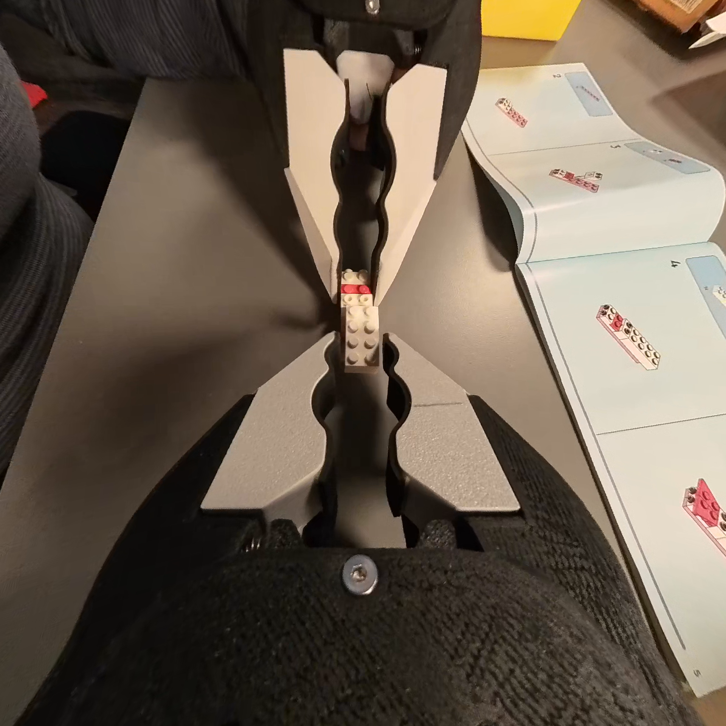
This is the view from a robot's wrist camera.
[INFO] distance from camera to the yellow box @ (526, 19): 25.2 cm
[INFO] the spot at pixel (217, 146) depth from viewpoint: 21.4 cm
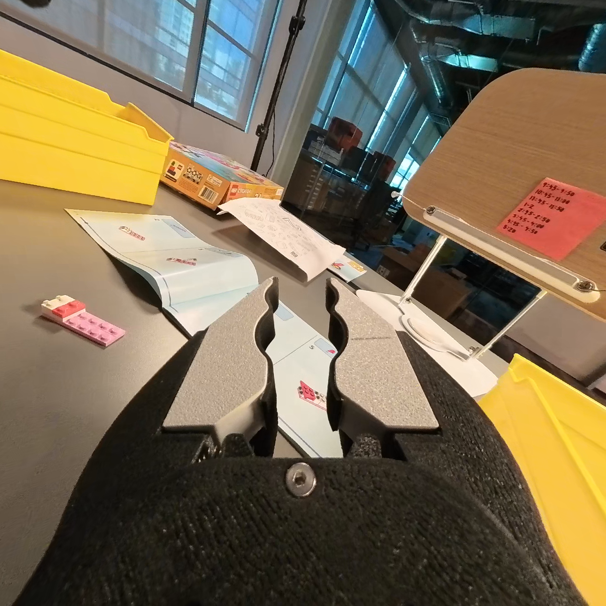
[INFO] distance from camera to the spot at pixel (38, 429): 12.5 cm
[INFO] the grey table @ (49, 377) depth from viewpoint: 14.5 cm
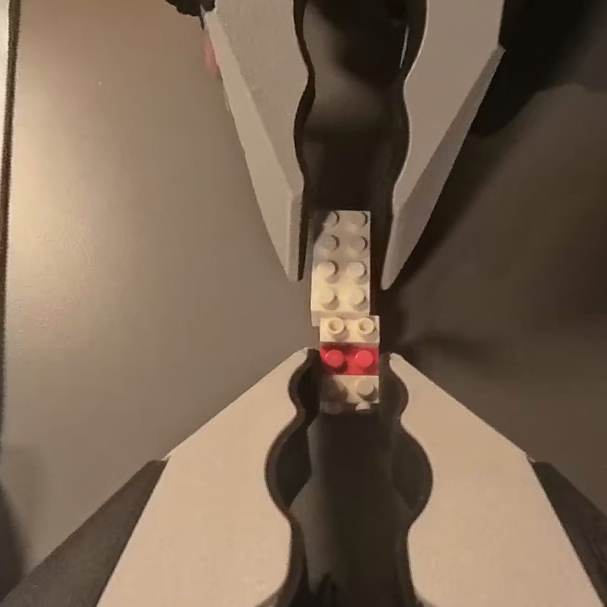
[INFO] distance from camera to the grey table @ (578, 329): 16.4 cm
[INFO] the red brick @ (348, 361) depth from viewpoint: 14.4 cm
